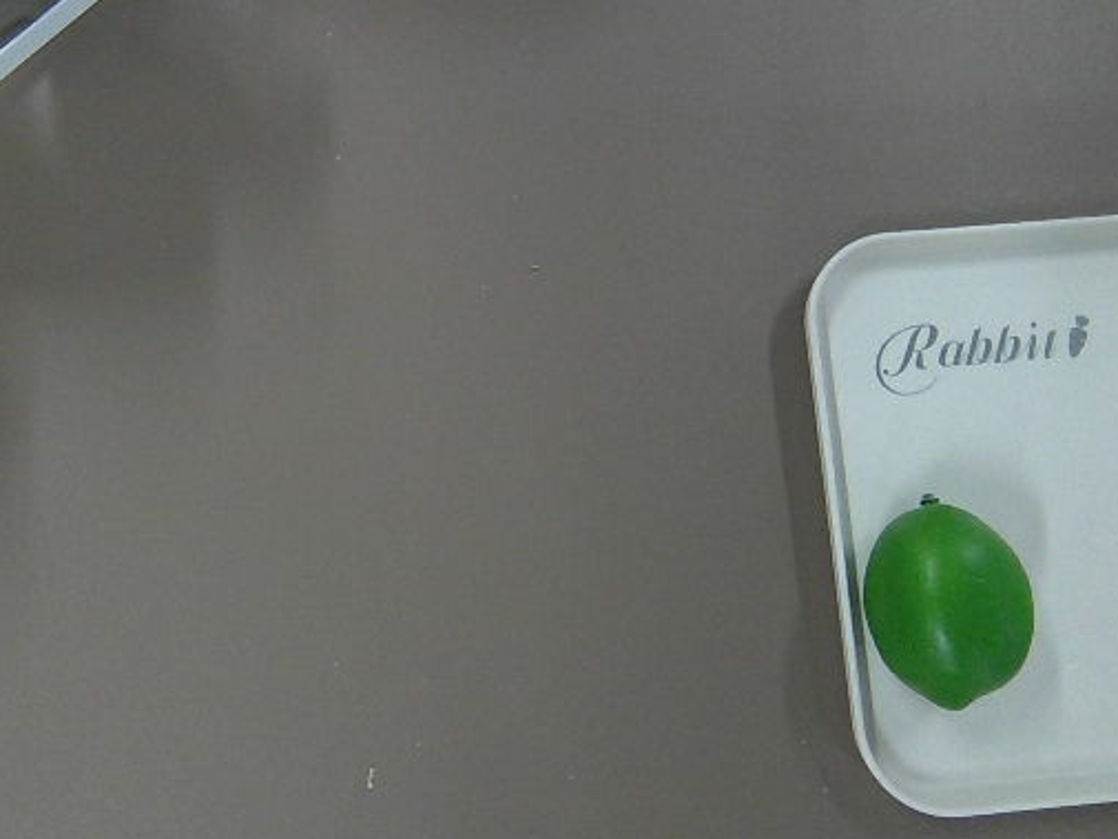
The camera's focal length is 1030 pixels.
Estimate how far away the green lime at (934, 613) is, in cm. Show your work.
Physical span ~ 5.8 cm
Opposite edges: (882, 656), (1013, 551)
Span in the image = sqrt((1013 - 882)**2 + (656 - 551)**2) = 168 px
Depth = focal length * physical span / span in the image = 1030 * 5.8 / 168 = 35.6 cm
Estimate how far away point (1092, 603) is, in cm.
39.8
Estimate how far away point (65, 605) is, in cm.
39.7
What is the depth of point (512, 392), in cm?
40.6
